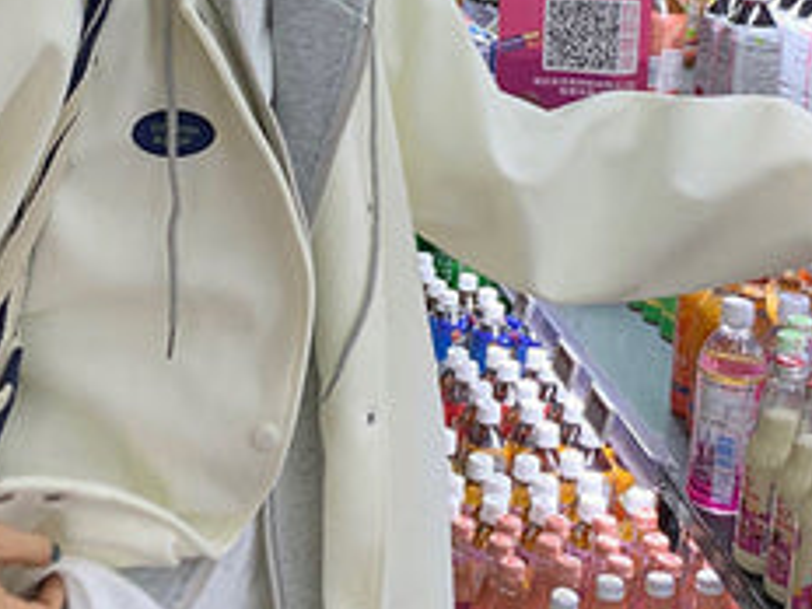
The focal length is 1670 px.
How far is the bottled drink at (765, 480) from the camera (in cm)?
196.8
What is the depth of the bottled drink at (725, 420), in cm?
206.1
